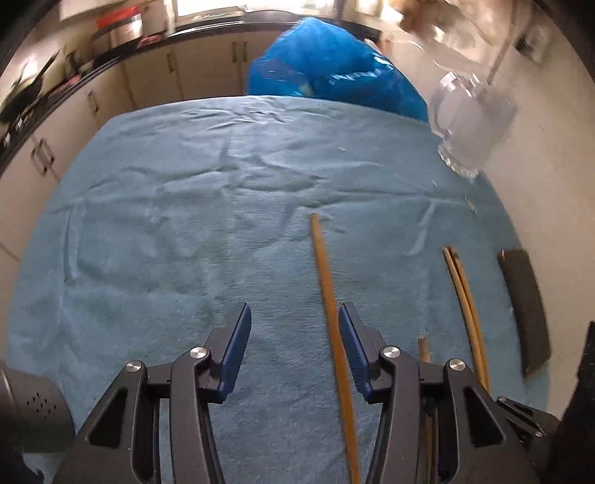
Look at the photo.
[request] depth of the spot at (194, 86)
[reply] 37.8 inches
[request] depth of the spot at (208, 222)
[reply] 7.1 inches
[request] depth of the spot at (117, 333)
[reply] 4.9 inches
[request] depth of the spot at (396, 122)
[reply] 12.3 inches
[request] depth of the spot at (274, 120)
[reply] 10.6 inches
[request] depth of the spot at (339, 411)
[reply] 4.8 inches
